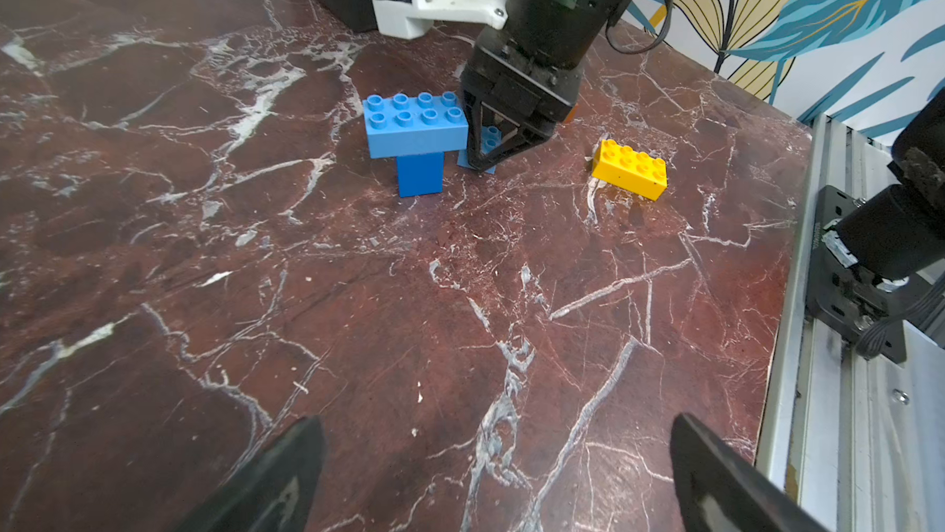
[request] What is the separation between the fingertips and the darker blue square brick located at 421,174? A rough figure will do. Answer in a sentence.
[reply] That's about 7 inches.
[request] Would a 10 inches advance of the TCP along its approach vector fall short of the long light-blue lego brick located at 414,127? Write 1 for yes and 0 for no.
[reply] 0
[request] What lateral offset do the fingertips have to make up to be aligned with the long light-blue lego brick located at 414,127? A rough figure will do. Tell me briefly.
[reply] About 2 inches left, I think.
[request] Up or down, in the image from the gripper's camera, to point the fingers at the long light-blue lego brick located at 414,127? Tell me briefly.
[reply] Should be up.
